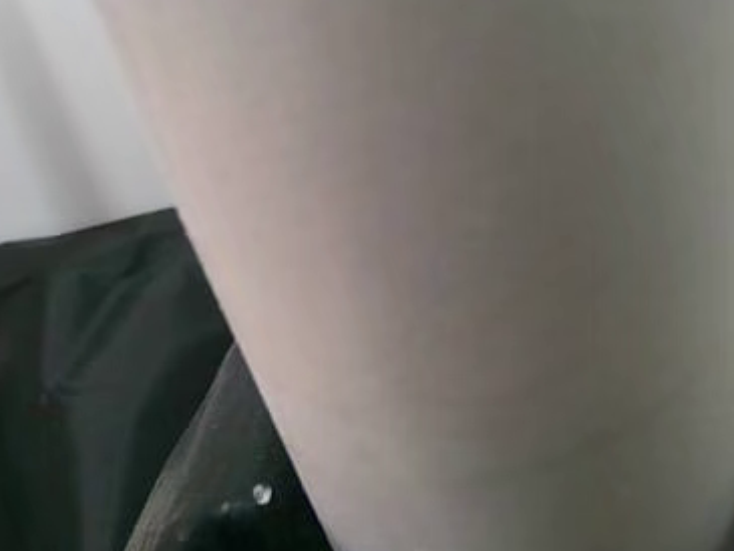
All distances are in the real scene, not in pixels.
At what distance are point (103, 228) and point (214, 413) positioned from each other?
1.663ft

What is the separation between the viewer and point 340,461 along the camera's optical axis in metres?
0.063

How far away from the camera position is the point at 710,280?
2.38 inches

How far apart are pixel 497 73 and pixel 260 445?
0.034 meters

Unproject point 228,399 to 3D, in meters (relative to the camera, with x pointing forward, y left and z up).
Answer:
(0.071, 0.011, -0.010)

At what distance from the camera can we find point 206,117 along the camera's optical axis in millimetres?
57

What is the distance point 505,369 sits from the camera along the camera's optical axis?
6.1cm

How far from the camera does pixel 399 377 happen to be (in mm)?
63

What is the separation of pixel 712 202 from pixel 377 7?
29 millimetres

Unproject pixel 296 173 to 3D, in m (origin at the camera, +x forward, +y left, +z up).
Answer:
(0.056, 0.005, 0.007)

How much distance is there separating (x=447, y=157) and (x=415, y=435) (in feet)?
0.073

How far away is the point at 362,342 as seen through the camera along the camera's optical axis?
0.062 meters

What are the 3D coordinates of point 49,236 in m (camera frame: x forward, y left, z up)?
(0.550, 0.205, 0.027)

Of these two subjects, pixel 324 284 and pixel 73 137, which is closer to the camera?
pixel 324 284

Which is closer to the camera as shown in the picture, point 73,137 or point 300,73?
point 300,73

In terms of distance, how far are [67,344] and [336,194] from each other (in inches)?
16.30

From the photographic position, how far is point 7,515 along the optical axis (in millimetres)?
334

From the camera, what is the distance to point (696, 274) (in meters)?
0.060

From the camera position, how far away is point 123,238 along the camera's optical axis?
0.551 meters
